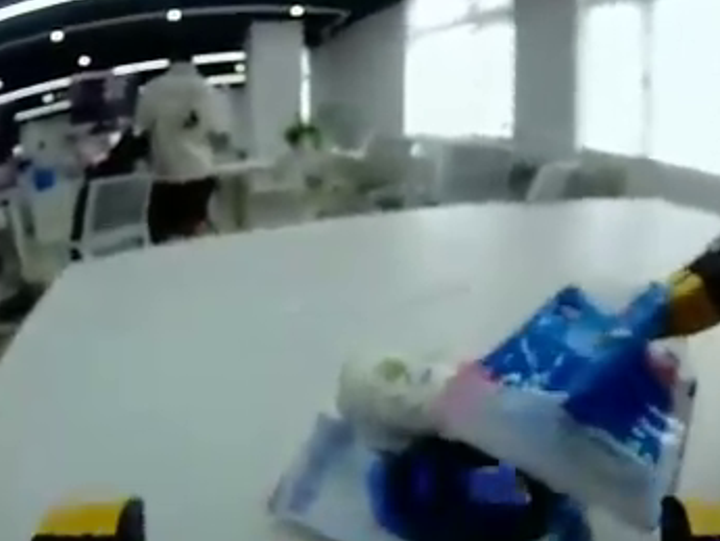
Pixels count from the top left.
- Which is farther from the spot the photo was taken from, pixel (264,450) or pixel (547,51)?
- Pixel (547,51) is further.
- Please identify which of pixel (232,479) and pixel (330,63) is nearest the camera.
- Pixel (232,479) sits closer.
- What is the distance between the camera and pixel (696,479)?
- Depth: 9.8 inches.
